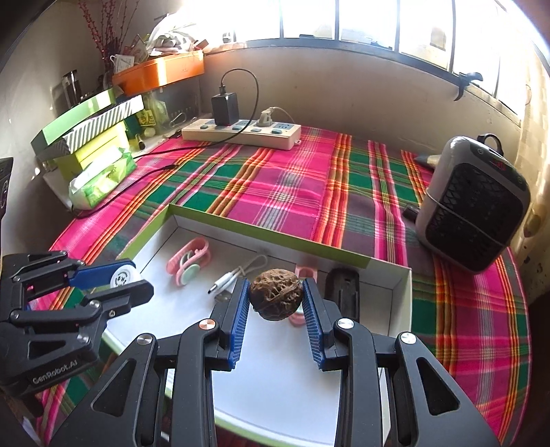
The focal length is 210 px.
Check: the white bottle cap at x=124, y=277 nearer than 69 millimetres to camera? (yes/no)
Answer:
No
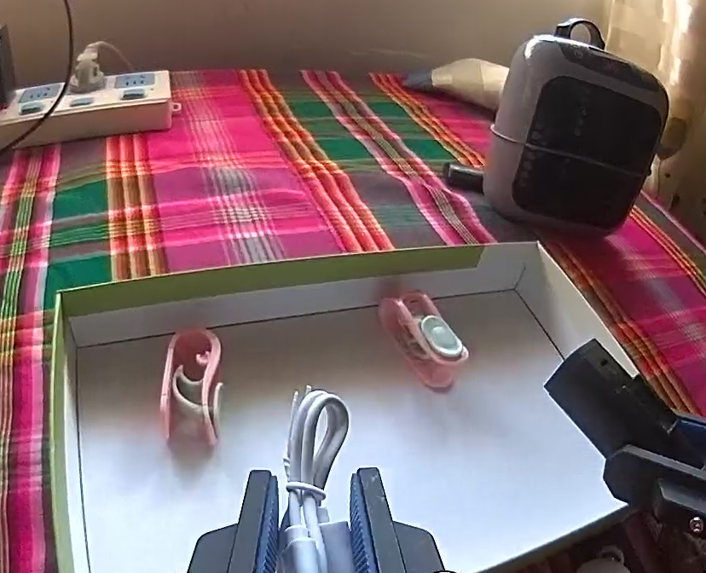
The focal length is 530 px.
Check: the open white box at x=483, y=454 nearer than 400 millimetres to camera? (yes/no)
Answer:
Yes
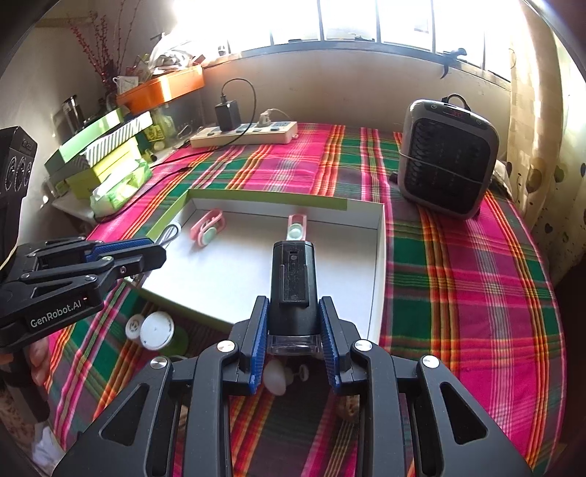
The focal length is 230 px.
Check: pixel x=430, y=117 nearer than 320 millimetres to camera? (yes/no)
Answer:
Yes
